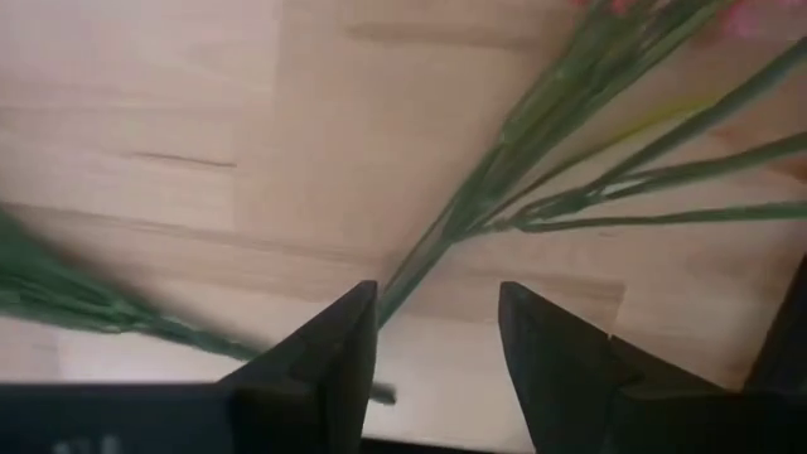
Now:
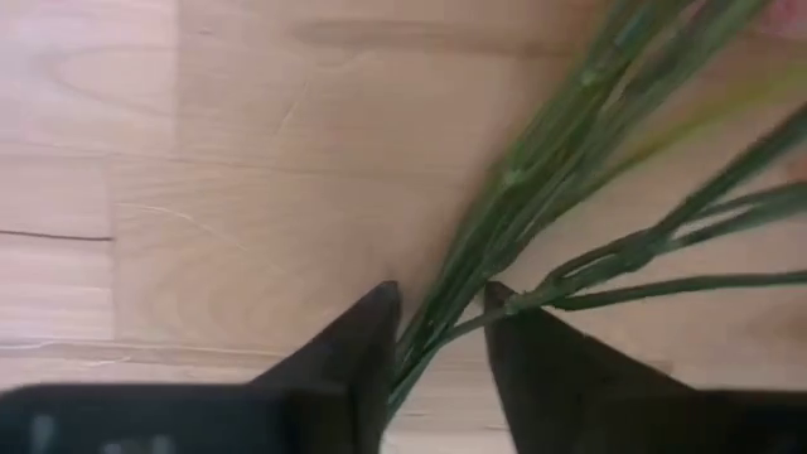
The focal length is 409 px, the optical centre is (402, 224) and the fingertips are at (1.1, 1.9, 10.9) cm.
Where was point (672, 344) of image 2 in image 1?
[626, 270]
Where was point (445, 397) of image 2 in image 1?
[449, 292]
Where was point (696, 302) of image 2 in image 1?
[645, 236]
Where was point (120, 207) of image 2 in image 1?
[238, 144]
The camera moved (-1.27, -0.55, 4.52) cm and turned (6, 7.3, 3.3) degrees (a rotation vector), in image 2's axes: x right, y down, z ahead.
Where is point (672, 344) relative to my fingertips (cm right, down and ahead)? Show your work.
In image 1: (626, 270)
Lens distortion: small
With the camera's turn undone = (626, 270) rotated by (-6, -7.3, -3.3) degrees = (568, 299)
Disparity in x = 568 − 672 = -104 px
Pixels from centre = 568 − 402 = 166 px
Depth = (focal length × move right − pixels from centre × move ahead) ÷ disparity = (409 × (-1.27) − 166 × 4.52) ÷ (-104) = (-519.43 − 750.32) ÷ (-104) = -1269.75 ÷ (-104) = 12.2 cm
Right of the camera = (x − centre x) × depth ÷ focal length = (672 − 402) × 12.2 ÷ 409 = 8.1 cm
Down from the camera = (y − centre y) × depth ÷ focal length = (344 − 224) × 12.2 ÷ 409 = 3.6 cm
Offset = (right, down, depth) − fingertips = (8.1, 3.6, 12.2) − (1.1, 1.9, 10.9) = (7.0, 1.7, 1.3) cm
Between the fingers? no
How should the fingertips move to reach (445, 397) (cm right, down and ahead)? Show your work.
In image 1: (449, 292)
Lens distortion: small
With the camera's turn undone = (449, 292) rotated by (-6, -7.3, -3.3) degrees = (402, 335)
Disparity in y = 335 − 397 = -62 px
Pixels from centre = 335 − 224 = 111 px
Depth = (focal length × move down − pixels from centre × move ahead) ÷ disparity = (409 × (-0.55) − 111 × 4.52) ÷ (-62) = (-224.95 − 501.72) ÷ (-62) = -726.67 ÷ (-62) = 11.7 cm
Right of the camera = (x − centre x) × depth ÷ focal length = (445 − 402) × 11.7 ÷ 409 = 1.2 cm
Down from the camera = (y − centre y) × depth ÷ focal length = (397 − 224) × 11.7 ÷ 409 = 4.9 cm
Offset = (right, down, depth) − fingertips = (1.2, 4.9, 11.7) − (1.1, 1.9, 10.9) = (0.1, 3.0, 0.8) cm
Between the fingers? no
